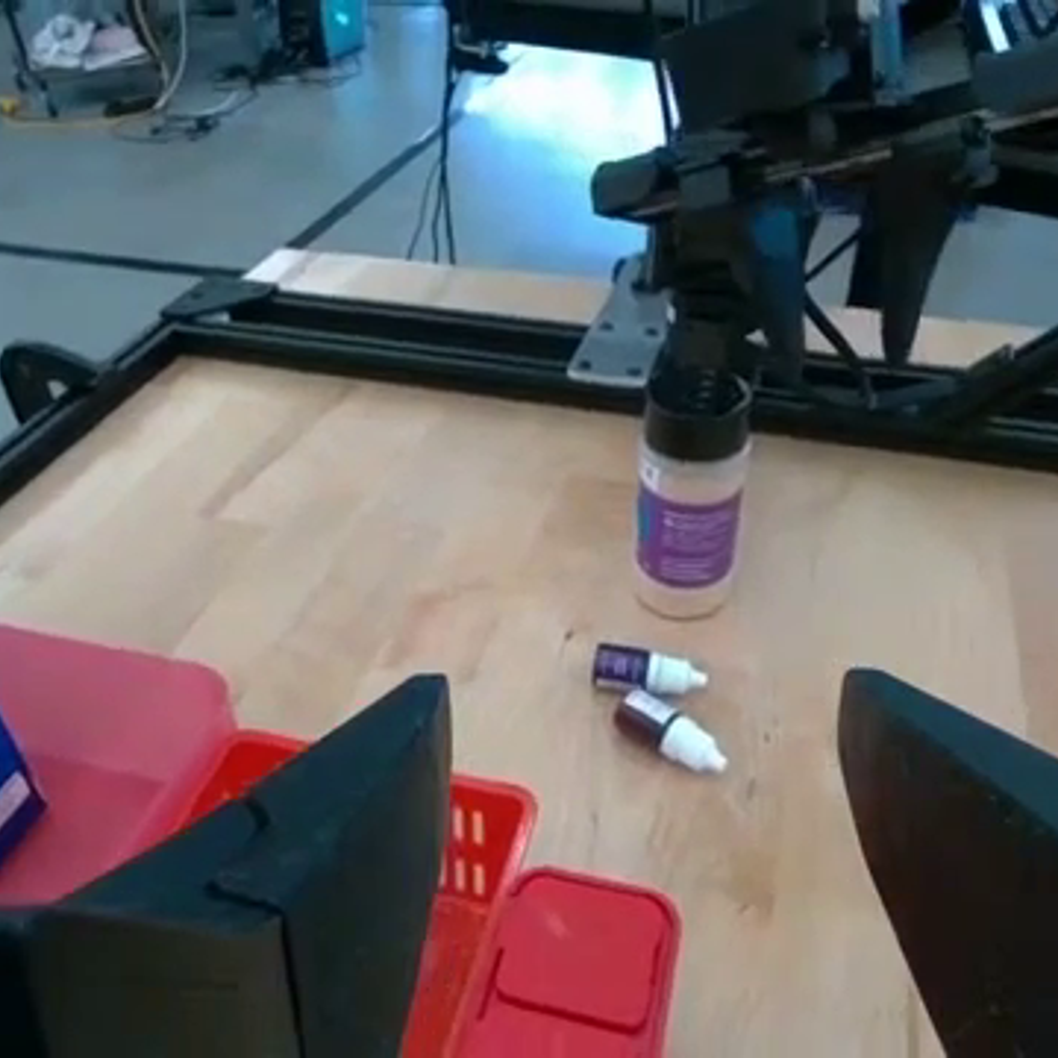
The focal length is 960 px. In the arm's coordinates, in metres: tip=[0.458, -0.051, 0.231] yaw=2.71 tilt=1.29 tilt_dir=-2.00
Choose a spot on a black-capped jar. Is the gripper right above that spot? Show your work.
Black-capped jar: pixel (689, 506)
Where the gripper would land: below the picture
Error right in the picture ≈ 0.050 m
Error up in the picture ≈ 0.261 m
Picture right, in the arm's axes = (cos(yaw), sin(yaw)) = (cos(2.71), sin(2.71)) = (-0.908, 0.418)
Picture up, in the arm's axes = (-sin(yaw), cos(yaw)) = (-0.418, -0.908)
Move = error right * picture right + error up * picture up = 0.050 * (-0.908, 0.418) + 0.261 * (-0.418, -0.908) = (-0.154, -0.216) m
New position = tip + move = (0.458, -0.051) + (-0.154, -0.216) = (0.304, -0.267) m
Length of the move = sqrt((-0.154)^2 + (-0.216)^2) = 0.265 m
Lined up (within 0.02 m)? 0.265 >= 0.02, so no
